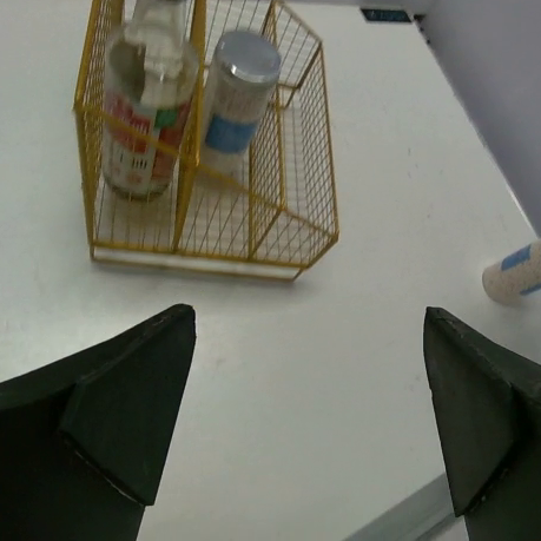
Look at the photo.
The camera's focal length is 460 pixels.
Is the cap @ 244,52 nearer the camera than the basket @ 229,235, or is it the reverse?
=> The cap
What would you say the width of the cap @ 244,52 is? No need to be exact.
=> Approx. 2 inches
